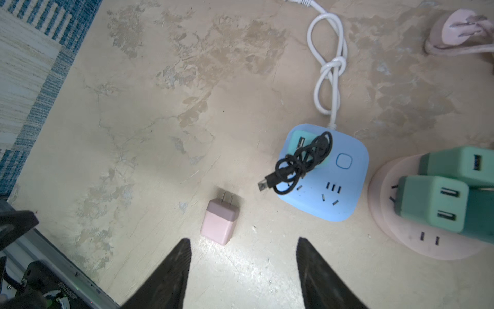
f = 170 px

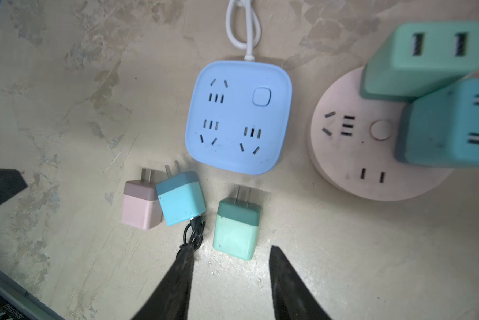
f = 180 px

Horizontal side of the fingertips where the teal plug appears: right
